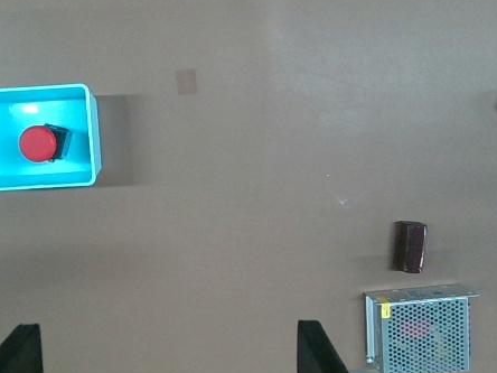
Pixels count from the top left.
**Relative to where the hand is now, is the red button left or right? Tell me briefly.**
With the gripper as reference, the red button sits to the left.

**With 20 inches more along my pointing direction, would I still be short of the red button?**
nope

